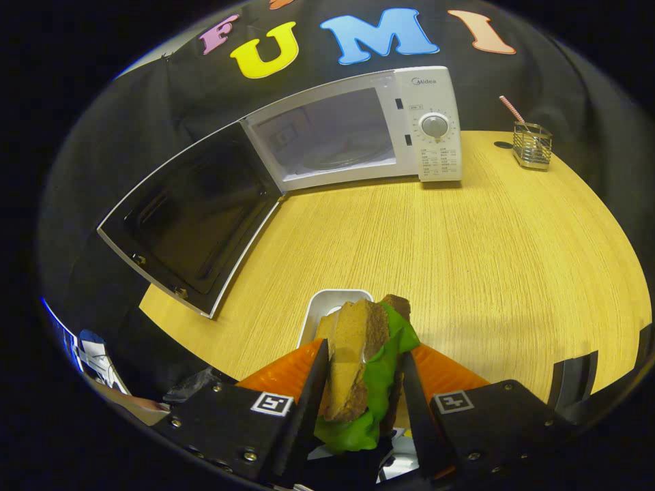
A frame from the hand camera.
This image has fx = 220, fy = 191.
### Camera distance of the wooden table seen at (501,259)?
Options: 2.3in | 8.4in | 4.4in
8.4in

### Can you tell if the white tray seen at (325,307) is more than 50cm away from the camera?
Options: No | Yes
No

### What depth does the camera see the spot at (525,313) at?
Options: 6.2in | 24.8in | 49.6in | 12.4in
6.2in

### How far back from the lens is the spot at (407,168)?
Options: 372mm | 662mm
372mm

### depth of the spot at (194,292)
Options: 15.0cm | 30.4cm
30.4cm

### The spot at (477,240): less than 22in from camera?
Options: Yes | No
Yes

